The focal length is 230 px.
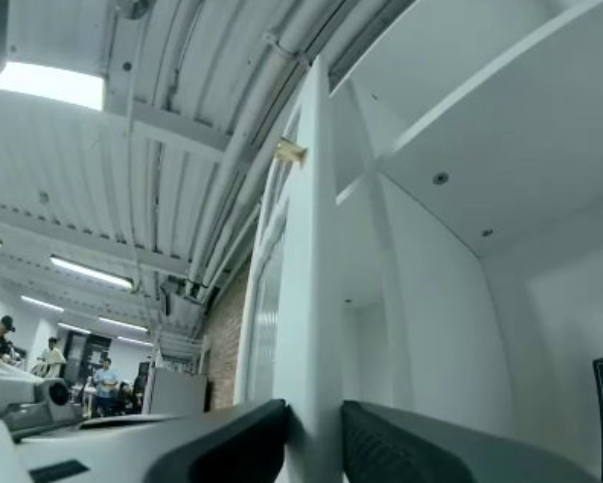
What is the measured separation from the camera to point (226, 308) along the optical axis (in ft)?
7.212

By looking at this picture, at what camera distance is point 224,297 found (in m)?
2.480

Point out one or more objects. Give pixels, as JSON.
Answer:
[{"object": "white cabinet door", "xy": [308, 246]}]

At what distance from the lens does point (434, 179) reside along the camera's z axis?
0.207m

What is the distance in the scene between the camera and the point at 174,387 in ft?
5.434

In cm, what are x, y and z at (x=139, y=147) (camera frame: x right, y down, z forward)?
(-122.6, -76.6, 158.5)

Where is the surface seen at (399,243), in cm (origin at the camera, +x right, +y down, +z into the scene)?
(7.6, -0.1, 17.2)

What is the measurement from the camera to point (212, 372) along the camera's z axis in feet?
6.634

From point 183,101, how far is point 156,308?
4.000 metres

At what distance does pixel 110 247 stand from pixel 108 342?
10.903 ft

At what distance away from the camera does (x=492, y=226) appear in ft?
0.788

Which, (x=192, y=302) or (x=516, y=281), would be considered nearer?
(x=516, y=281)

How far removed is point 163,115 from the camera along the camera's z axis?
133.9 centimetres

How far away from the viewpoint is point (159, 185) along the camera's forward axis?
189.8 centimetres

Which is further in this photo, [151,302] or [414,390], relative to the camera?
[151,302]

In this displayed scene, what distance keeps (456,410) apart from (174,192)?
2.300 m

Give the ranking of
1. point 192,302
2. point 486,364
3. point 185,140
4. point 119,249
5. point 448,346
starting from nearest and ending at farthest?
point 448,346 < point 486,364 < point 185,140 < point 119,249 < point 192,302

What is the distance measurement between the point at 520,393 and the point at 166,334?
10.252 ft
